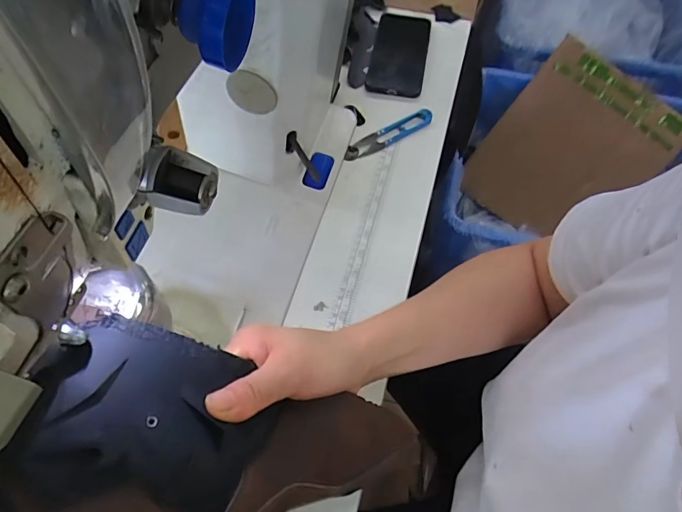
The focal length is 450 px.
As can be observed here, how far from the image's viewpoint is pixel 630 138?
3.317 feet

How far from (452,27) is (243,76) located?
0.50 meters

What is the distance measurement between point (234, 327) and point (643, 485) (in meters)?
0.34

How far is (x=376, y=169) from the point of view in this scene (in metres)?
0.57

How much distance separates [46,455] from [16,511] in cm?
2.4

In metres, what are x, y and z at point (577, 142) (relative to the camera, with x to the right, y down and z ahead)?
(0.541, -0.259, 1.025)

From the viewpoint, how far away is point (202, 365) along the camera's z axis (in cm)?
26.6

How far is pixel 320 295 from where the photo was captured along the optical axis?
0.47 metres

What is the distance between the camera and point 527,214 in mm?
1109

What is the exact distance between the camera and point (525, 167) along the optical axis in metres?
1.06

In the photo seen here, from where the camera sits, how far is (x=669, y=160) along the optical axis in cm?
102.4

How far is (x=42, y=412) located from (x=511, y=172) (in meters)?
1.05

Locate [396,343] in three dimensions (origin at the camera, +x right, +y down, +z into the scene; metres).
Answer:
(0.041, 0.064, 0.326)

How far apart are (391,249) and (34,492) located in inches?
15.23

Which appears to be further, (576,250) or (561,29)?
(561,29)

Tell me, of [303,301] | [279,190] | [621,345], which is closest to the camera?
[621,345]

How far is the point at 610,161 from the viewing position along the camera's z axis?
3.415 ft

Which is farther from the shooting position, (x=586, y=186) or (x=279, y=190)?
(x=586, y=186)

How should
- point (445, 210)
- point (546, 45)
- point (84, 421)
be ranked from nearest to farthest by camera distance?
point (84, 421) < point (445, 210) < point (546, 45)

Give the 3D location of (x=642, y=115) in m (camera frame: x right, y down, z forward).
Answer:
(0.620, -0.290, 0.923)

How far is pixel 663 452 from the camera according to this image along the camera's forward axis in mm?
223

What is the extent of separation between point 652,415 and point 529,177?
3.028 feet
